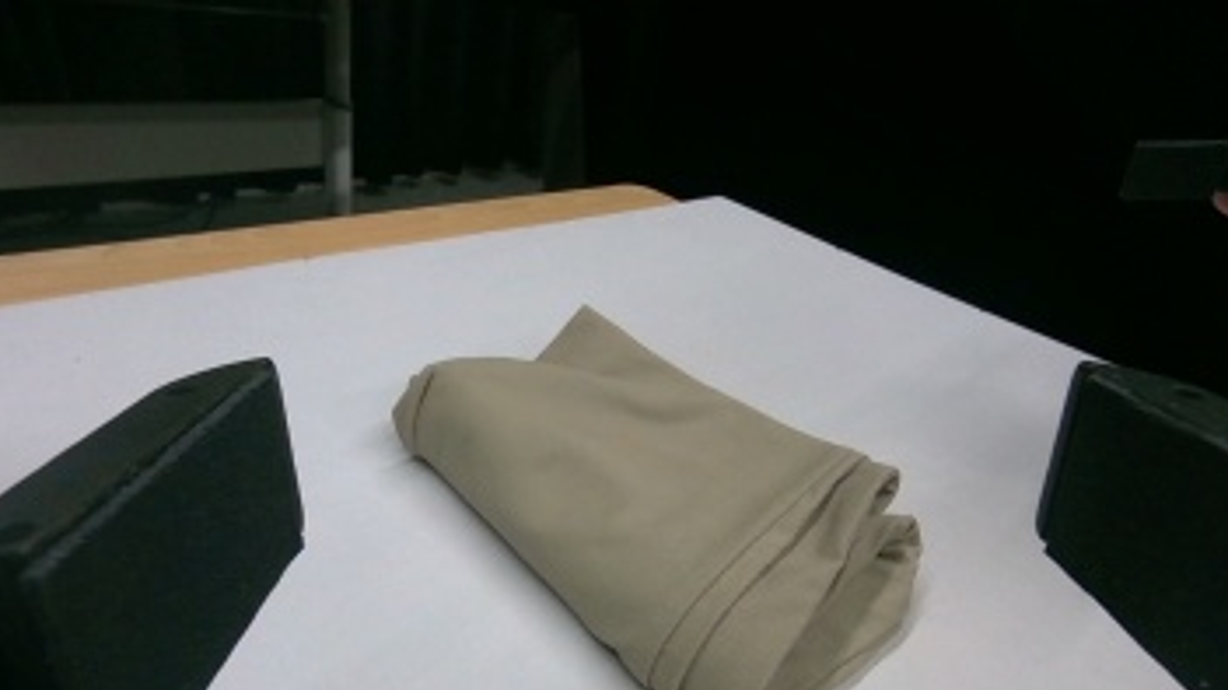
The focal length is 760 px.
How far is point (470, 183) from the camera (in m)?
3.216
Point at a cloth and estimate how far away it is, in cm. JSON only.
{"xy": [669, 509], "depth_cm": 25.3}
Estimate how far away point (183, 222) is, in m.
2.194
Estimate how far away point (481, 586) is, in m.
0.250
